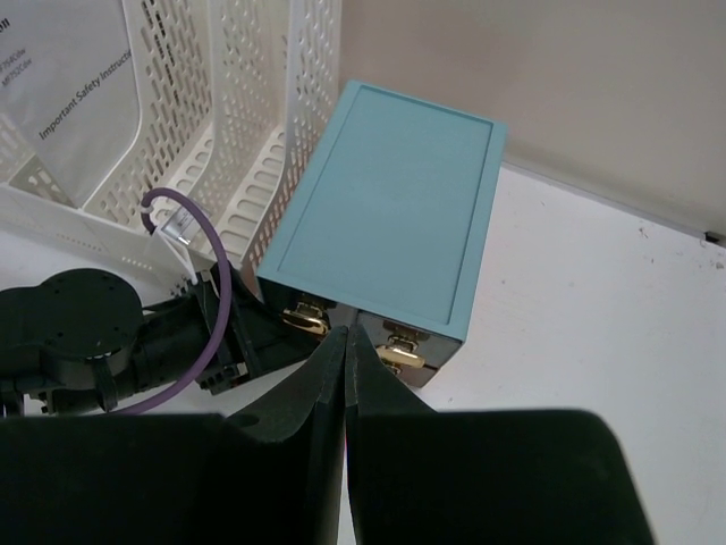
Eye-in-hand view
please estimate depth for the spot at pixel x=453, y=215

~377 mm

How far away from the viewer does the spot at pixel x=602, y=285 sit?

~525 mm

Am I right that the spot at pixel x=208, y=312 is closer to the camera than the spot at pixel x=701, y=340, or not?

Yes

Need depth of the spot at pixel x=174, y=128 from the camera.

~512 mm

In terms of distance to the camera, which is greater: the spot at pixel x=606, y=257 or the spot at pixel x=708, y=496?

The spot at pixel x=606, y=257

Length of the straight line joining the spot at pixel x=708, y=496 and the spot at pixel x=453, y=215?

~375 mm

